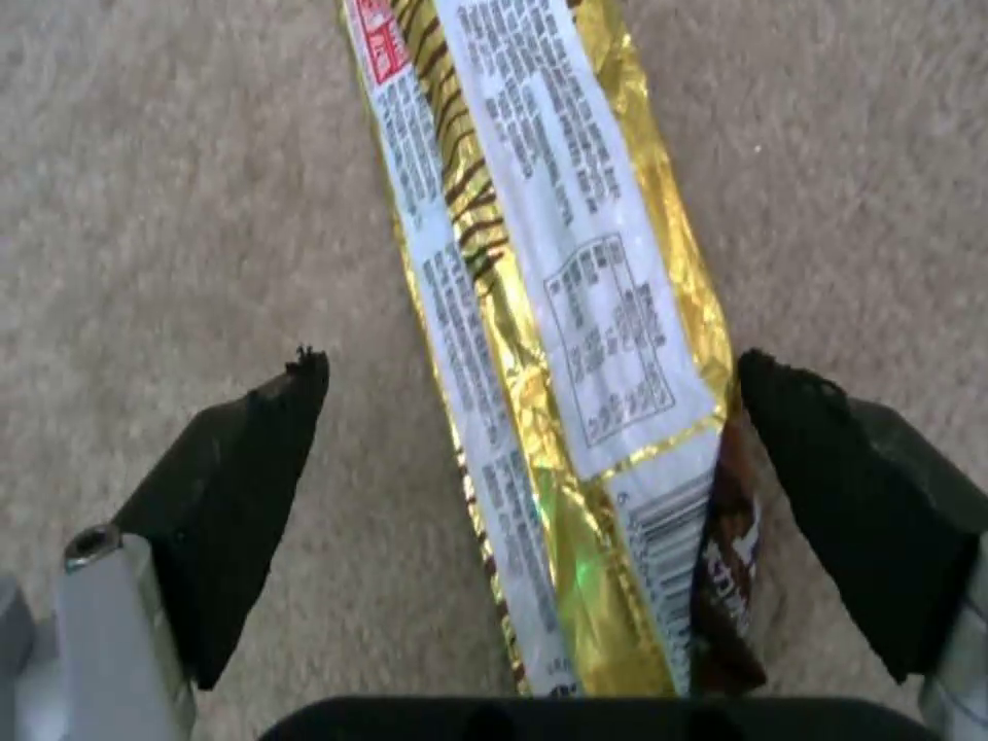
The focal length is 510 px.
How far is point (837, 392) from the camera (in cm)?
9.5
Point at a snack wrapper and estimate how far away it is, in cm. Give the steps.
Position in the image: (564, 300)
Edges: (435, 373), (715, 297)
Apparent size = sqrt((715 - 435)^2 + (373 - 297)^2) = 290 px
Real size: about 7.0 cm
Depth = focal length * real size / apparent size = 510 * 7.0 / 290 = 12.3 cm
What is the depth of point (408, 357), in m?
0.136
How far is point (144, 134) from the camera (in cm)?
16.3
